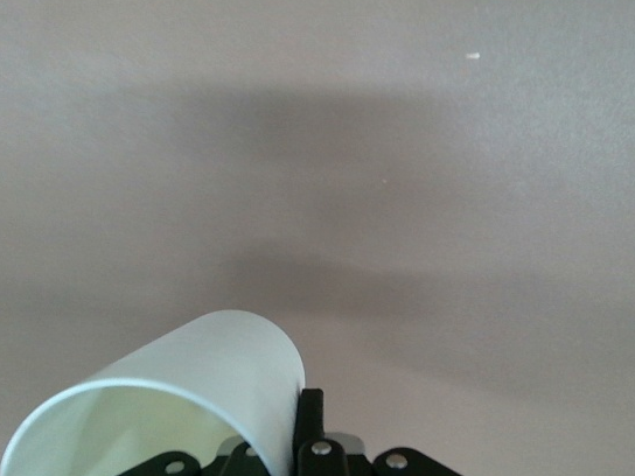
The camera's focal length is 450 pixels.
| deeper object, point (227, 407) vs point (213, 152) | point (213, 152) |
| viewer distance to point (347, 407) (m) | 0.280 |
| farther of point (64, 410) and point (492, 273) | point (492, 273) |
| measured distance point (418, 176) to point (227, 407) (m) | 0.166 |
